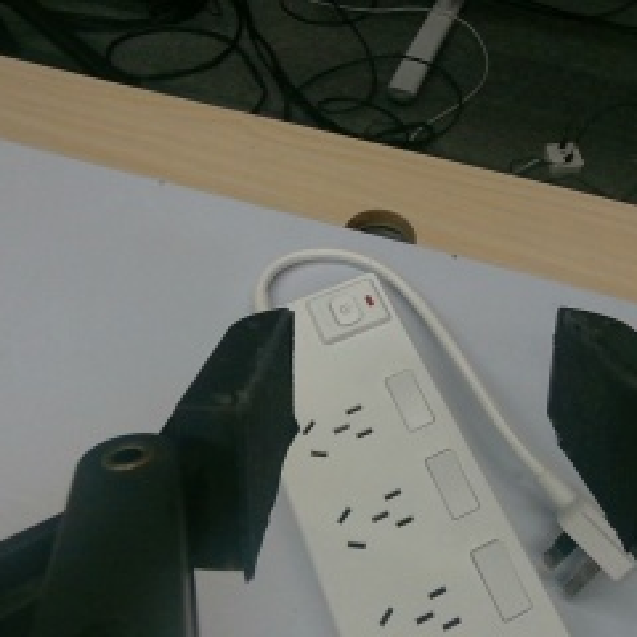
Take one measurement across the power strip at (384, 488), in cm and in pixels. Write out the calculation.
Actual size ≈ 8.3 cm
Opposite edges: (300, 526), (470, 450)
Size in the image = √((470 - 300)² + (526 - 450)²) = 186 px
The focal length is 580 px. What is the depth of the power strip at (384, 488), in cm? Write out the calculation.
Depth = focal length × actual size / size in the image = 580 × 8.3 / 186 = 25.9 cm
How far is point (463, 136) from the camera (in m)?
1.25
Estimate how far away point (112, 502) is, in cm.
6.0
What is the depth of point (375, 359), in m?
0.29
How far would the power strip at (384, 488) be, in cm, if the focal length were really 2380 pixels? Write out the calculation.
Depth = focal length × actual size / size in the image = 2380 × 8.3 / 186 = 106.2 cm
